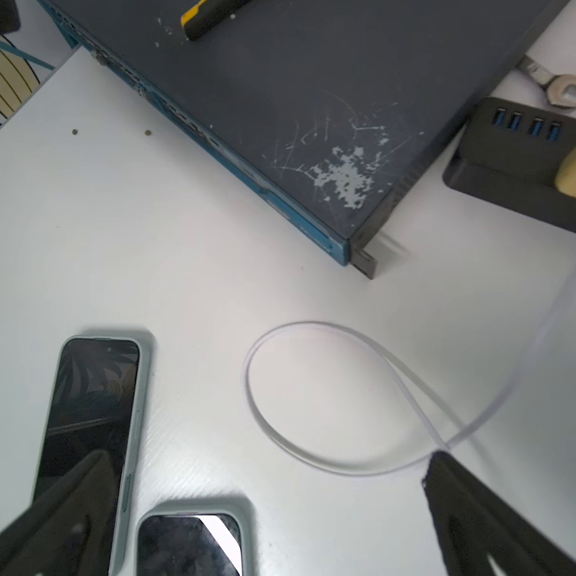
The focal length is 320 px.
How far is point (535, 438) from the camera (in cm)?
18.6
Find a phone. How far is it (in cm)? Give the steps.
Pixel: (193, 536)
Edges: (137, 538), (251, 538)
Size in pixels = 251 - 137 = 114 px
Real size ≈ 7.5 cm
Depth = focal length * real size / size in pixels = 320 * 7.5 / 114 = 21.1 cm
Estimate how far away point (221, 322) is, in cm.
24.4
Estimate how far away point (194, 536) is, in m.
0.202
